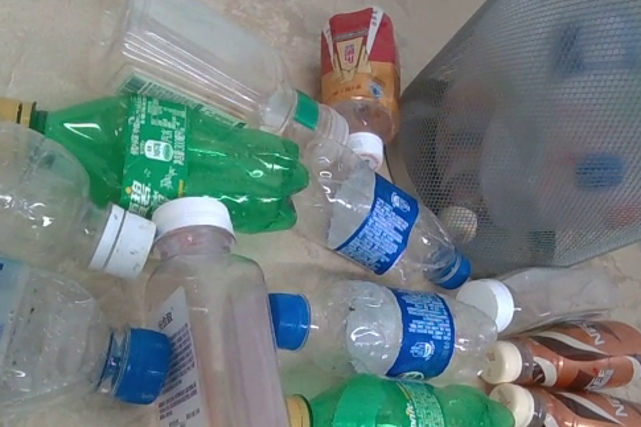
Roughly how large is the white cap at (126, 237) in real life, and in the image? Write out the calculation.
Physical size ~ 2.8 cm
Opposite edges: (113, 274), (135, 215)
Size in pixels = sqrt((135 - 113)**2 + (274 - 215)**2) = 63 px
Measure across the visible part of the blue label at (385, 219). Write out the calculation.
Physical size ~ 5.7 cm
Opposite edges: (361, 265), (401, 190)
Size in pixels = sqrt((401 - 361)**2 + (265 - 190)**2) = 85 px
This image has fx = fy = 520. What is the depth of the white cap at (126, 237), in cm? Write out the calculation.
Distance from the camera = focal length * physical size / size in pixels = 520 * 2.8 / 63 = 23.1 cm
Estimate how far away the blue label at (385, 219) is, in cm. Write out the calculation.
Distance from the camera = focal length * physical size / size in pixels = 520 * 5.7 / 85 = 34.9 cm
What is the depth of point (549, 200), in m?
0.35
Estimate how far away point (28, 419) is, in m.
0.22
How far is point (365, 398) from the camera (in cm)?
26.1
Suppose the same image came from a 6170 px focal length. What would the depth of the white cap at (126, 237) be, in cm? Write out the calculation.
Distance from the camera = focal length * physical size / size in pixels = 6170 * 2.8 / 63 = 274.2 cm
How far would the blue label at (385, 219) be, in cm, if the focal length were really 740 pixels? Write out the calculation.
Distance from the camera = focal length * physical size / size in pixels = 740 * 5.7 / 85 = 49.6 cm
